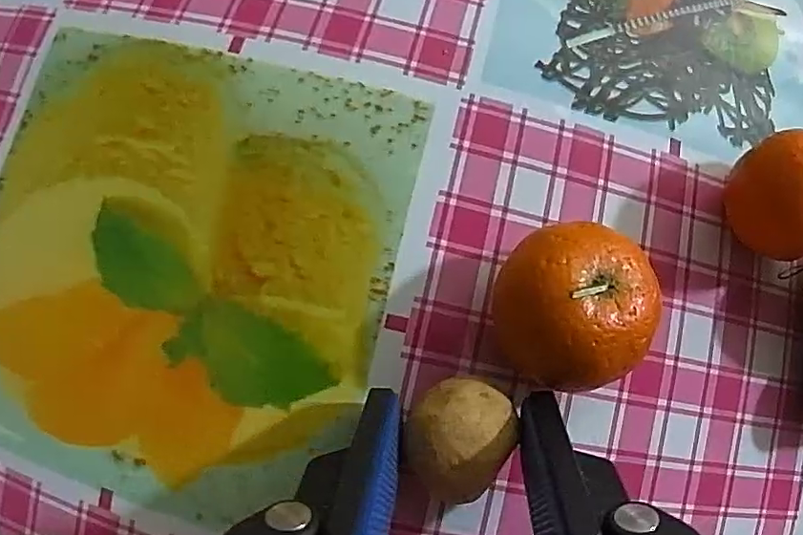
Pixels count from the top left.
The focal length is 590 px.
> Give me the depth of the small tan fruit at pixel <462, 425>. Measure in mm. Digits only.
110
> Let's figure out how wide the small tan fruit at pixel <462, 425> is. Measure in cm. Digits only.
2.1
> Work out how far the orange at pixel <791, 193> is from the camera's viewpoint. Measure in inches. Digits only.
5.0
